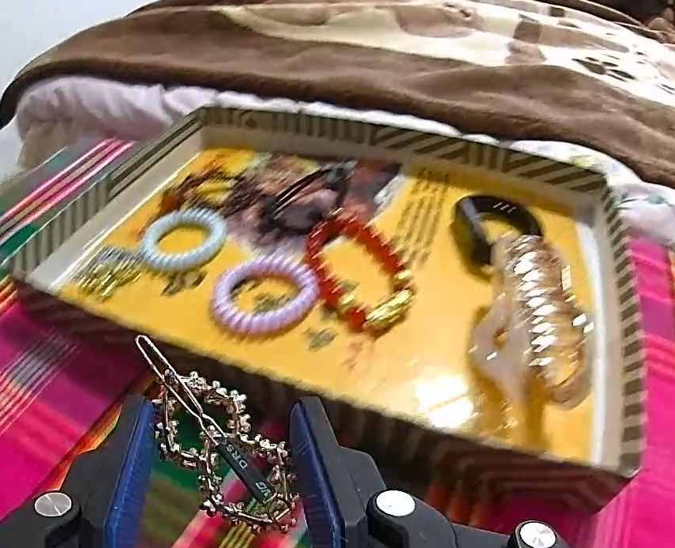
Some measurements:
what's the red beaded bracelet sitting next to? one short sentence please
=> it's next to the light purple coiled hair tie.
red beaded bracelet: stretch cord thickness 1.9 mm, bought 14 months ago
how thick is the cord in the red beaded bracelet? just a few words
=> 1.9 mm thick
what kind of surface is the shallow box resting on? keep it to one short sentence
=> it's resting on a brightly colored striped cloth with lots of pink.
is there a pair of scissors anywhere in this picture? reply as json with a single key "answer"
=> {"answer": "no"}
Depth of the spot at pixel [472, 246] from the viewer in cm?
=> Looks like 27.7 cm.
